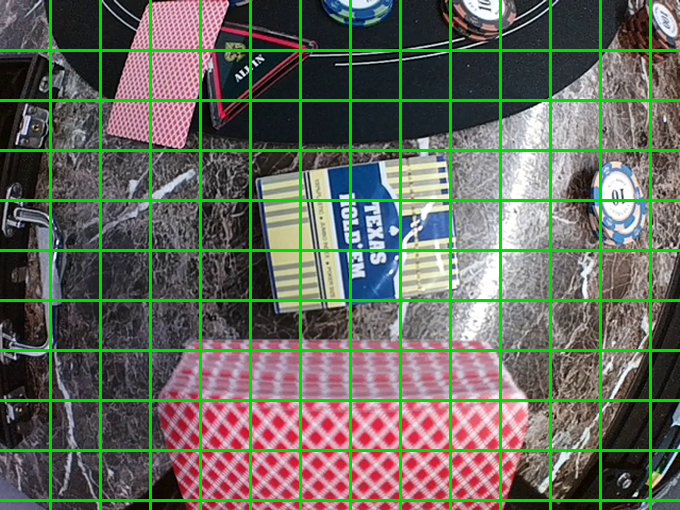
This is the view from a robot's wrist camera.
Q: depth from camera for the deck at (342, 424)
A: I'd say 5.2 cm.
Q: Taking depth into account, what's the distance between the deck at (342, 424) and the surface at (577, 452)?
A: It comes to 25.6 cm.
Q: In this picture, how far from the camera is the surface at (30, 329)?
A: Depth: 20.5 cm.
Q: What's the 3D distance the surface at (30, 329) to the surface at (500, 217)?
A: Best guess: 32.8 cm.
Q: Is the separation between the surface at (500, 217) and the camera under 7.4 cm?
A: No
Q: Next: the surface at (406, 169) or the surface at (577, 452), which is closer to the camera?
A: The surface at (406, 169), by the look of it.
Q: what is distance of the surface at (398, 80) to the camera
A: The surface at (398, 80) sits about 17.4 cm away.
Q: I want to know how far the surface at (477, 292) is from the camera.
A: I'd say 18.7 cm.
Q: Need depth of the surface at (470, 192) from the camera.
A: About 18.2 cm.
